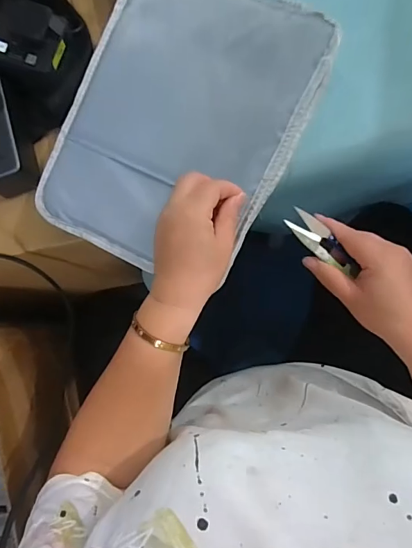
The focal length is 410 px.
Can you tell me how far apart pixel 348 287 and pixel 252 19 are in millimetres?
275

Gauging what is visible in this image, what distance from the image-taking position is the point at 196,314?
14.18 inches

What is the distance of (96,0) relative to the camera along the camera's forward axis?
559mm

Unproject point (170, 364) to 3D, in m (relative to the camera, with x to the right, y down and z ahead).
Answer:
(-0.032, 0.083, 0.367)

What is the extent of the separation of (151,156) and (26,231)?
0.191 m

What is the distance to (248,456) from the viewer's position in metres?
0.272

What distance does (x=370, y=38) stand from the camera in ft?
1.492

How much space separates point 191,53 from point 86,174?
161 mm

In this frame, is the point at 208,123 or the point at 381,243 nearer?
the point at 381,243

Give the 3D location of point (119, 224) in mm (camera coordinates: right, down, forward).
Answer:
(-90, -50, 438)

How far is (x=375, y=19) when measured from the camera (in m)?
0.453

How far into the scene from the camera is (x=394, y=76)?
44.9cm

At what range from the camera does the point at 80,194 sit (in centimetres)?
44.7

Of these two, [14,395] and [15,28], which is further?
[14,395]

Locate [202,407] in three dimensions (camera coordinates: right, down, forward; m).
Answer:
(-0.004, 0.161, 0.481)

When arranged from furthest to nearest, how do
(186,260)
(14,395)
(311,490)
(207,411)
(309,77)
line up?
1. (14,395)
2. (207,411)
3. (309,77)
4. (186,260)
5. (311,490)

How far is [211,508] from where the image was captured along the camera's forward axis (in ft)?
0.788

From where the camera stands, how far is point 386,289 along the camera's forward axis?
36.1 cm

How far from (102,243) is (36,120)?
0.635ft

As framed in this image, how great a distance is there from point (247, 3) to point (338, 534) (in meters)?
0.462

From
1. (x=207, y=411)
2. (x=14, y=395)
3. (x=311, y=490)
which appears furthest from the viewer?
(x=14, y=395)

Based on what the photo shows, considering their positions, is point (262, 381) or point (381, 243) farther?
point (262, 381)

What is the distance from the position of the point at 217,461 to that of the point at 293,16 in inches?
15.95
